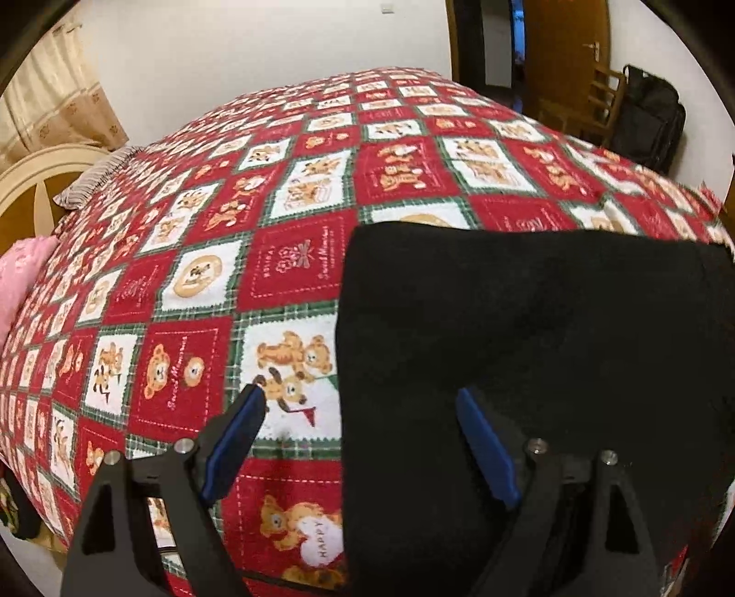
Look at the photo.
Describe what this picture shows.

A pair of grippers with dark arms is held over a bed with a patterned cover, on which a piece of black fabric is spread out, with a door and a chair in the background.

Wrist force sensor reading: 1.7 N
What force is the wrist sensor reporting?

1.7 N

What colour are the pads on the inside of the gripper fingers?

Blue

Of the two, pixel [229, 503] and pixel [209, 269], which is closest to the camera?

pixel [229, 503]

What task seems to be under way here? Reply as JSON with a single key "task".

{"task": "handling a piece of black cloth laid on a bed, possibly to fold or straighten it"}

